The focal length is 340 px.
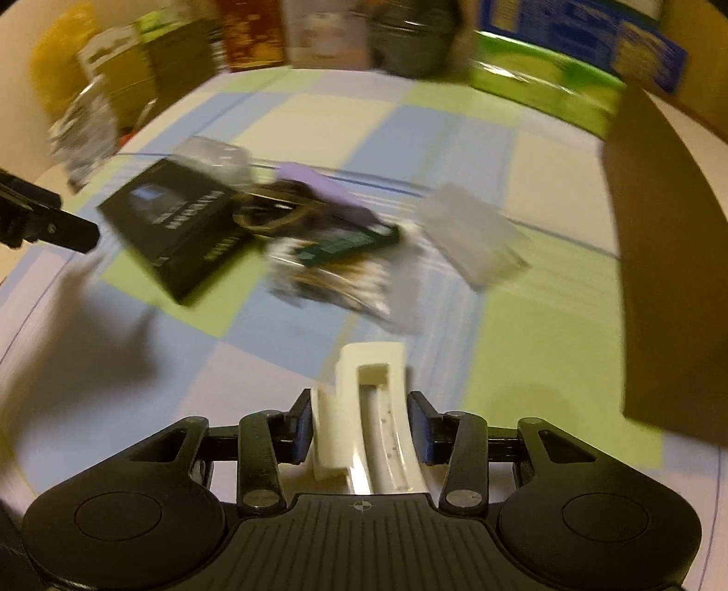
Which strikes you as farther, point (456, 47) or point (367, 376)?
point (456, 47)

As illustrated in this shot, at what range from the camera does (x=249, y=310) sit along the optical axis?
0.701ft

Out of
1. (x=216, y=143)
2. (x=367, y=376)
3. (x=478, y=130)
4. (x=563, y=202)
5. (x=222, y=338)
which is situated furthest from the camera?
(x=478, y=130)

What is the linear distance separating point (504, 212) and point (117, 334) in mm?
315

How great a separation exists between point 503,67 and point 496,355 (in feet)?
1.33

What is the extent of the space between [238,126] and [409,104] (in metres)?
0.21

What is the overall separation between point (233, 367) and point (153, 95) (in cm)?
114.9

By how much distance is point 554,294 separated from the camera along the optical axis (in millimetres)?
217

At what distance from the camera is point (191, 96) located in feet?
1.50

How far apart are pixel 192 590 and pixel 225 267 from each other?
8.96 inches

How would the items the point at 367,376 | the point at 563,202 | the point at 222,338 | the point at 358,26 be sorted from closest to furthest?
the point at 367,376, the point at 222,338, the point at 563,202, the point at 358,26

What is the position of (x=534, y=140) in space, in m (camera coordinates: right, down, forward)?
(0.198, -0.184, 0.341)

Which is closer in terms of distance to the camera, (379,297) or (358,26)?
(379,297)

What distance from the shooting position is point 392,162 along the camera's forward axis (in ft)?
1.00

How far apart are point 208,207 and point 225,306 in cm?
6.8

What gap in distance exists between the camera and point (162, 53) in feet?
2.61

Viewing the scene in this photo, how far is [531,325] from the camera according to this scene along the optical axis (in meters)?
0.20

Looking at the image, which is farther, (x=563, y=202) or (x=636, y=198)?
(x=563, y=202)

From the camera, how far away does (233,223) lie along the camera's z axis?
0.743 ft

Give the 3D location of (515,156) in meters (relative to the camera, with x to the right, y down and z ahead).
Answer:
(0.157, -0.147, 0.318)

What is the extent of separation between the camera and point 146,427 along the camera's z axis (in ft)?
0.54

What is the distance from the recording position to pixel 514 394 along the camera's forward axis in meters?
0.18

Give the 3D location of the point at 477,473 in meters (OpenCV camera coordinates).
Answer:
(0.024, 0.038, 0.064)
